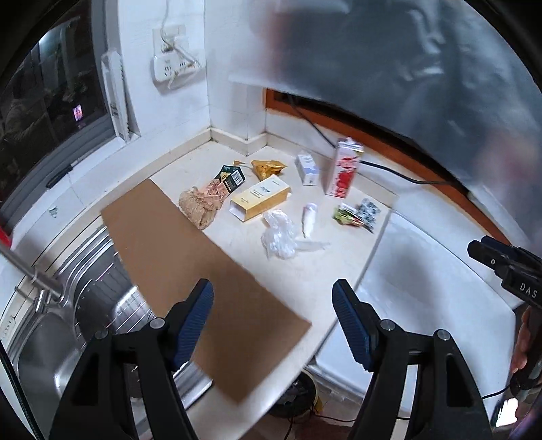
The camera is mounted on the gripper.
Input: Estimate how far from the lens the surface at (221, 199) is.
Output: Estimated at 41.8 centimeters.
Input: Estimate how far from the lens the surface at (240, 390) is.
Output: Estimated at 22.5 centimeters.
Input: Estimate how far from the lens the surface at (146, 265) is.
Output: Estimated at 33.1 centimeters.
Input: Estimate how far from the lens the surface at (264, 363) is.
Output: Estimated at 25.1 centimeters.
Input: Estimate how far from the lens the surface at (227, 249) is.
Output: Estimated at 36.9 centimeters.
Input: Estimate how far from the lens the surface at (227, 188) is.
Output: Estimated at 44.5 centimeters.
